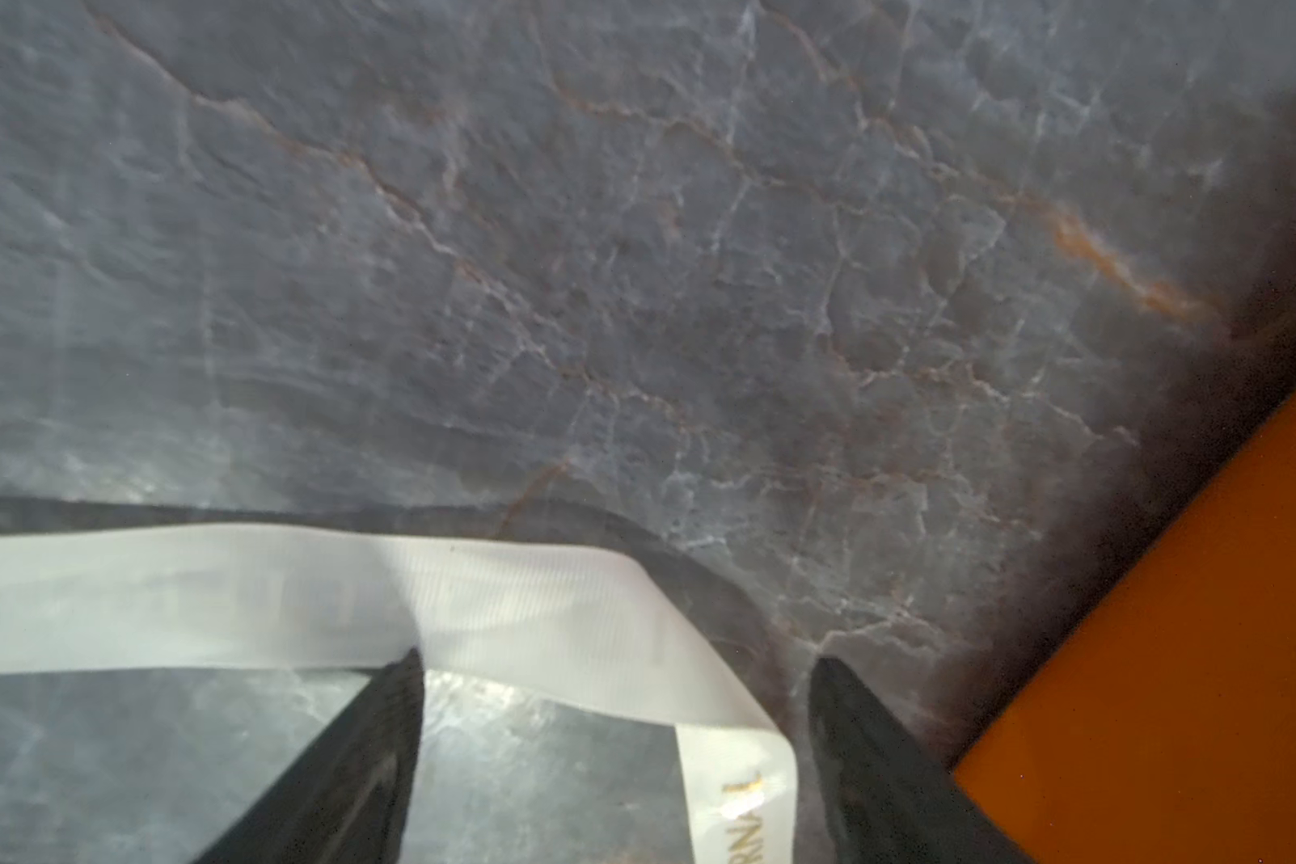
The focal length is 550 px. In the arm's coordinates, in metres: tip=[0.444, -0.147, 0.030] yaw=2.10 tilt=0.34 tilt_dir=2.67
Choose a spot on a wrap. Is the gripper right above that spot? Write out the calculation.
Wrap: pixel (1201, 664)
Spot straight below the gripper: (576, 640)
Error right in the picture ~ 0.121 m
Error up in the picture ~ -0.006 m
Picture right, in the arm's axes = (cos(yaw), sin(yaw)) = (cos(2.10), sin(2.10)) = (-0.505, 0.863)
Picture up, in the arm's axes = (-sin(yaw), cos(yaw)) = (-0.863, -0.505)
Move = error right * picture right + error up * picture up = 0.121 * (-0.505, 0.863) + (-0.006) * (-0.863, -0.505) = (-0.056, 0.107) m
Goal = tip + move = (0.444, -0.147) + (-0.056, 0.107) = (0.388, -0.040) m
Length of the move = sqrt((-0.056)**2 + 0.107**2) = 0.121 m
Lined up (within 0.02 m)? 0.121 >= 0.02, so no
